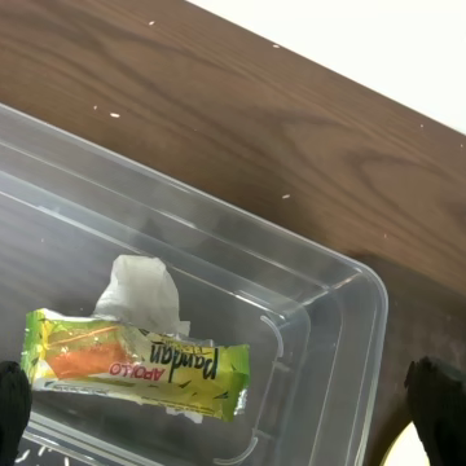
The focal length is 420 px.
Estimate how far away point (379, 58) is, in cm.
41.2
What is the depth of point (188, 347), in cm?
24.2
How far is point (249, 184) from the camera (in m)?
0.360
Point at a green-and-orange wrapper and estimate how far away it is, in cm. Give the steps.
Pixel: (89, 355)
Edges: (24, 347), (248, 382)
Apparent size = sqrt((248 - 24)**2 + (382 - 347)**2) = 227 px
True size ~ 13.1 cm
Depth = focal length * true size / apparent size = 420 * 13.1 / 227 = 24.2 cm
